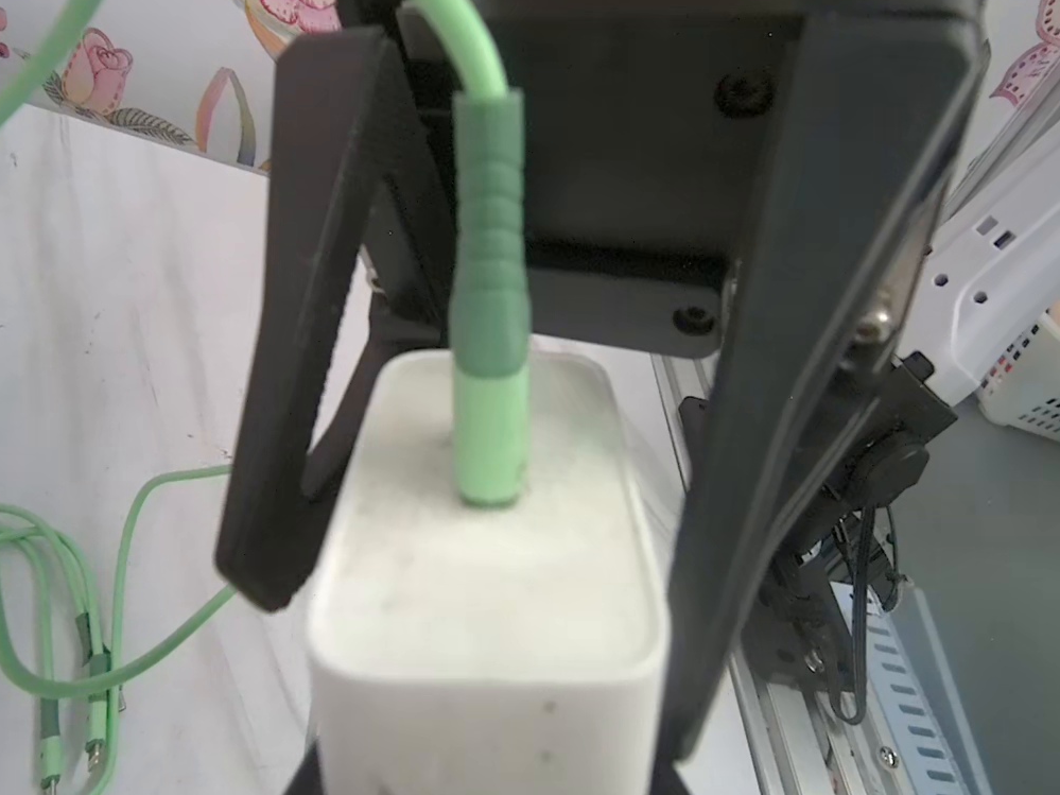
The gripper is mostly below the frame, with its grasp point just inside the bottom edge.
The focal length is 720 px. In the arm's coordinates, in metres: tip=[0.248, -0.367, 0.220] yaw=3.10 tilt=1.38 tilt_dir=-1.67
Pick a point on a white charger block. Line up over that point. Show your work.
White charger block: at (489, 620)
Where the gripper would land: (491, 758)
Offset right in the picture ≈ -0.015 m
Offset up in the picture ≈ -0.011 m (measured parallel to the ground, though from here the point appears above the landing spot)
Picture right, in the arm's axes = (cos(yaw), sin(yaw)) = (cos(3.10), sin(3.10)) = (-0.999, 0.042)
Picture up, in the arm's axes = (-sin(yaw), cos(yaw)) = (-0.042, -0.999)
Move = offset right × picture right + offset up × picture up = -0.015 × (-0.999, 0.042) + (-0.011) × (-0.042, -0.999) = (0.015, 0.010) m
New position = tip + move = (0.248, -0.367) + (0.015, 0.010) = (0.263, -0.357) m
Length of the move = √(0.015² + 0.010²) = 0.018 m
Lined up already (within 0.02 m)? 0.018 < 0.02, so yes
